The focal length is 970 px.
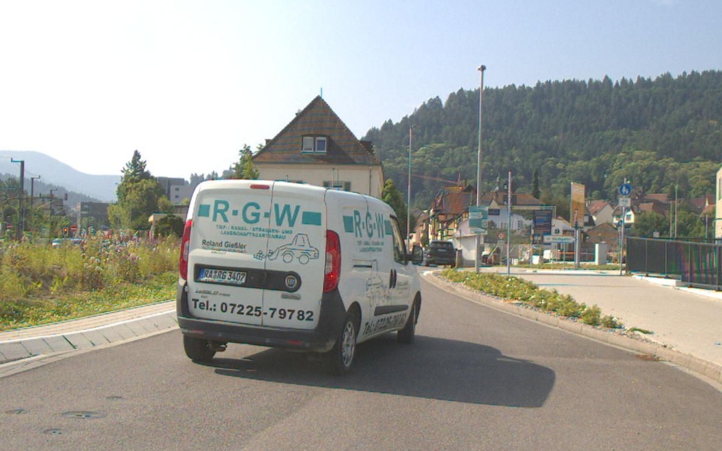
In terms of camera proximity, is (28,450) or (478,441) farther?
(478,441)

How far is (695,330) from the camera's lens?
15.3 metres

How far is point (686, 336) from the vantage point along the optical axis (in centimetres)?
1430

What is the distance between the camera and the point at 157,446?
648cm

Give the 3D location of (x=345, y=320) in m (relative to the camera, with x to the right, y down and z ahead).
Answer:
(-0.16, 0.90, 9.54)

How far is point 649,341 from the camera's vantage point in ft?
43.5

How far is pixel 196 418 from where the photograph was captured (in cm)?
745

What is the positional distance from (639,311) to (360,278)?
10.8 metres

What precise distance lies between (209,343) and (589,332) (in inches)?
306

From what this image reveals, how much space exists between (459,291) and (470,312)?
234 inches

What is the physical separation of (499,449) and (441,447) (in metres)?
0.42

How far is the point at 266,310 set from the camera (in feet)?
29.8

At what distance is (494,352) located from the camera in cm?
1202

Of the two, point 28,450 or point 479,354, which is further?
point 479,354

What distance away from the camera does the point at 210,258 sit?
9251 millimetres

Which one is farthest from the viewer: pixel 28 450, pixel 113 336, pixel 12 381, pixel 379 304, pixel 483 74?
pixel 483 74

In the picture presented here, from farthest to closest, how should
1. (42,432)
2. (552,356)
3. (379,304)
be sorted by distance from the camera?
1. (552,356)
2. (379,304)
3. (42,432)

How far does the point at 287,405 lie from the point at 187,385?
126cm

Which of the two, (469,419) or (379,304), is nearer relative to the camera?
(469,419)

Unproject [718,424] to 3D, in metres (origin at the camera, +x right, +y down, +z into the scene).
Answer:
(2.95, 1.57, 8.17)

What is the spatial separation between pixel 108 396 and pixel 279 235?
2.12 meters

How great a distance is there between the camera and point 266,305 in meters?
9.07

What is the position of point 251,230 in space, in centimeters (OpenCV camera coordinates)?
(-105, 4, 913)
